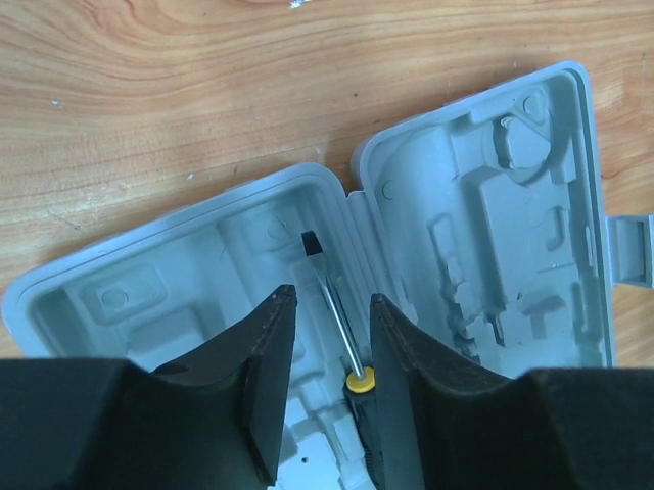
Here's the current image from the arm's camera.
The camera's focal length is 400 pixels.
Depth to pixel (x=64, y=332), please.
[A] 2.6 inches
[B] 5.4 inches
B
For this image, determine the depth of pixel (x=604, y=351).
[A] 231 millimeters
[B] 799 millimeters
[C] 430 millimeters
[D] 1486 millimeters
A
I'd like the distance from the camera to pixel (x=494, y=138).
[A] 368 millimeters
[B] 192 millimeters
B
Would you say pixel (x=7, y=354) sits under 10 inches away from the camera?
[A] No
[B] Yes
B
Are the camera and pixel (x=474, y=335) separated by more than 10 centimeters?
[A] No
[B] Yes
B
